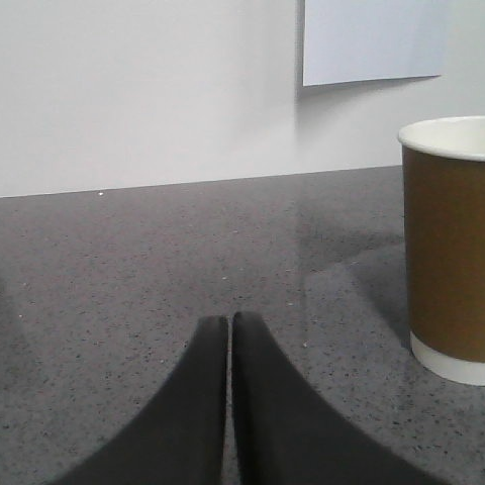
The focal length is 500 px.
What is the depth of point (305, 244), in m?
0.438
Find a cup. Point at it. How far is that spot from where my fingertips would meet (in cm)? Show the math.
Where the fingertips would meet: at (227, 347), depth ≈ 12.0 cm
Cup: at (474, 253), depth ≈ 24.5 cm
Forward = object depth − fingertip depth = 24.5 − 12.0 = 12.5 cm
Right of the fingertips ≈ 11.9 cm
Down from the fingertips ≈ -1.5 cm
Straight-line distance = √(forward² + right² + down²) = √(12.5² + 11.9² + (-1.5)²) = 17.3 cm
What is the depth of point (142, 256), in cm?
43.5
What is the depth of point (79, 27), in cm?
57.6
